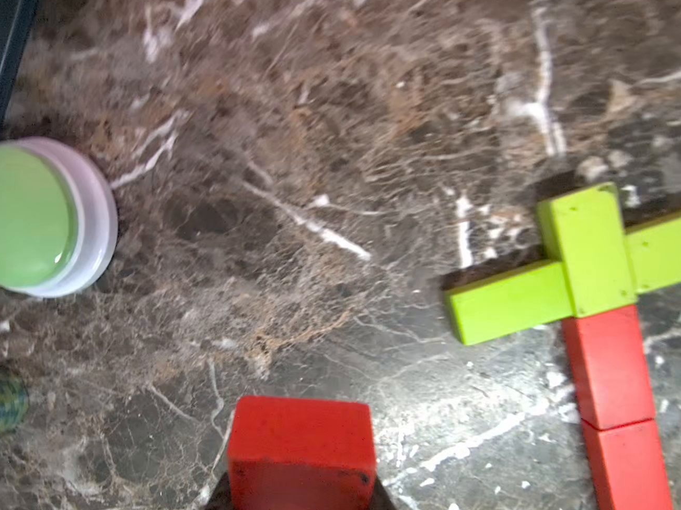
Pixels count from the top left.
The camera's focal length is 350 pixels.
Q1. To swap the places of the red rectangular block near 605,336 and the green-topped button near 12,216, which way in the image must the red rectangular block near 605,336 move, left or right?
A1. left

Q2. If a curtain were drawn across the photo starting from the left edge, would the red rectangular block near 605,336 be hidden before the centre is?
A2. no

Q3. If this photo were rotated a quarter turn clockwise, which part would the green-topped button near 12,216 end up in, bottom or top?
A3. top

